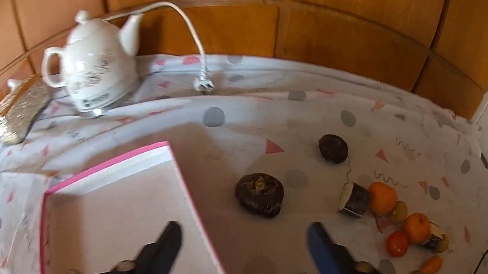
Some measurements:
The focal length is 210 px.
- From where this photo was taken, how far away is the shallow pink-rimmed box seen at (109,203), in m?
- Approximately 0.201 meters.
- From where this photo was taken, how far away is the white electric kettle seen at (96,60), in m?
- Approximately 0.242 meters.
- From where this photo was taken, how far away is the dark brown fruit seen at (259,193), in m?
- Approximately 0.200 meters.
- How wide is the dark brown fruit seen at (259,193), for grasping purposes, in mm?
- Approximately 49 millimeters.
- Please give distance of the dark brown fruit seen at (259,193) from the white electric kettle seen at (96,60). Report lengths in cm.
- Approximately 32.7 centimeters.
